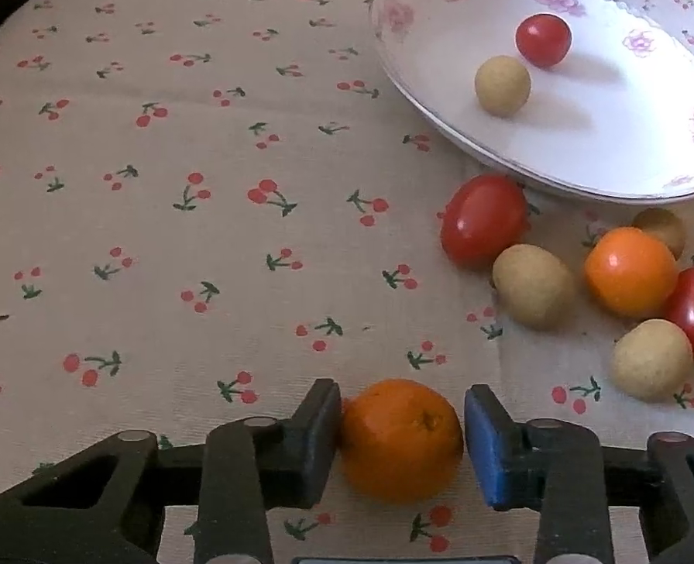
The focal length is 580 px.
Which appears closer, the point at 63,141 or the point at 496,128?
the point at 63,141

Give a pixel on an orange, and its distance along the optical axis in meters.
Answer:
(400, 438), 0.136 meters

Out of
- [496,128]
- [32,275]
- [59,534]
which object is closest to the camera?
[59,534]

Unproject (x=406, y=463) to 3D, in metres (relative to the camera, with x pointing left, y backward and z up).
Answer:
(-0.014, -0.135, -0.044)

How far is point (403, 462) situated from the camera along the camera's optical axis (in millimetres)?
135

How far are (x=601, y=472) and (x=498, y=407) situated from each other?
45 millimetres

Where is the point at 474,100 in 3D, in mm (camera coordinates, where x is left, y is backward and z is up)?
(-58, -252, 84)

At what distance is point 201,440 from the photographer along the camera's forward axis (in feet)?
0.537

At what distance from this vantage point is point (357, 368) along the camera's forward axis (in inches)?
7.21

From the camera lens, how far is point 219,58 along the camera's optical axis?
0.843 feet

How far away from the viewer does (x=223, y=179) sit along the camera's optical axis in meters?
0.217

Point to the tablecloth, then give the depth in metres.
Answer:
[98, 204], 0.203 metres

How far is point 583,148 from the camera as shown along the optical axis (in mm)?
245

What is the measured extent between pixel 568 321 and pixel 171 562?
0.156 meters

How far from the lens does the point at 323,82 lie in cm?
25.5

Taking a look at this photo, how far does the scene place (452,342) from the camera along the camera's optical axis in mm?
192

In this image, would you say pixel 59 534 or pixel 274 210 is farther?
pixel 274 210

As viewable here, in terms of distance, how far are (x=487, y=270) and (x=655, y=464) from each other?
5.06 inches

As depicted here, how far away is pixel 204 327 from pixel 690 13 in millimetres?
413
